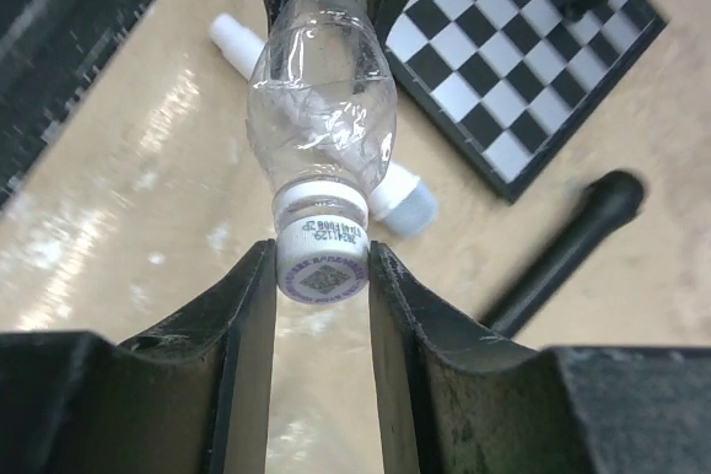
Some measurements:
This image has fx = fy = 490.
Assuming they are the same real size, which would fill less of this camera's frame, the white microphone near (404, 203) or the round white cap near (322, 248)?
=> the white microphone
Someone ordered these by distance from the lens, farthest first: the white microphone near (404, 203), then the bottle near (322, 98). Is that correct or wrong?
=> correct
